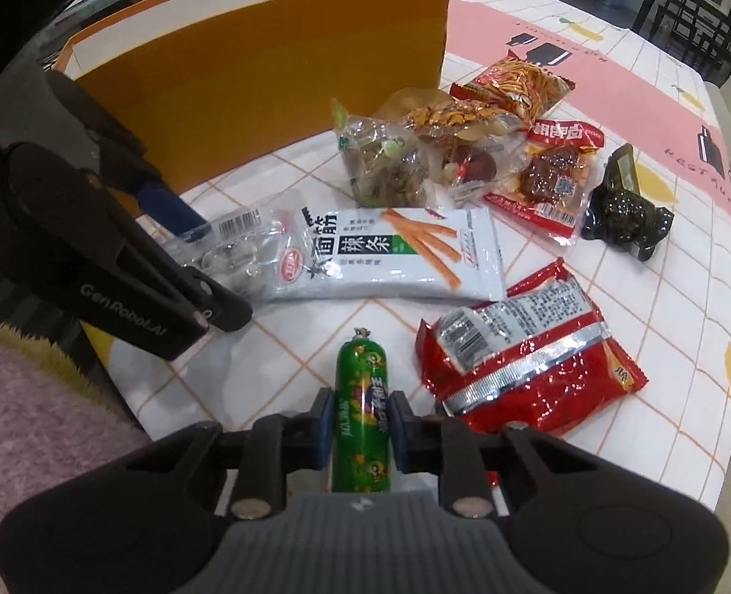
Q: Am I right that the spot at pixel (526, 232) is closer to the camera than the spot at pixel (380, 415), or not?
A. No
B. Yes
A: A
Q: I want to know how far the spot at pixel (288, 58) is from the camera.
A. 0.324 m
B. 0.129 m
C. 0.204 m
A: C
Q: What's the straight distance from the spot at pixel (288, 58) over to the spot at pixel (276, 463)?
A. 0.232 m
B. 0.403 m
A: A
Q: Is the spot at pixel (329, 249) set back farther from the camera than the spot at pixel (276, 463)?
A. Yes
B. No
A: A
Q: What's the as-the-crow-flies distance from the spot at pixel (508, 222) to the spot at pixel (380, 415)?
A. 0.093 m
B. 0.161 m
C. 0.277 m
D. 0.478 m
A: B
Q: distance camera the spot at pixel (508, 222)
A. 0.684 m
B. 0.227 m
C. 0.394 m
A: B
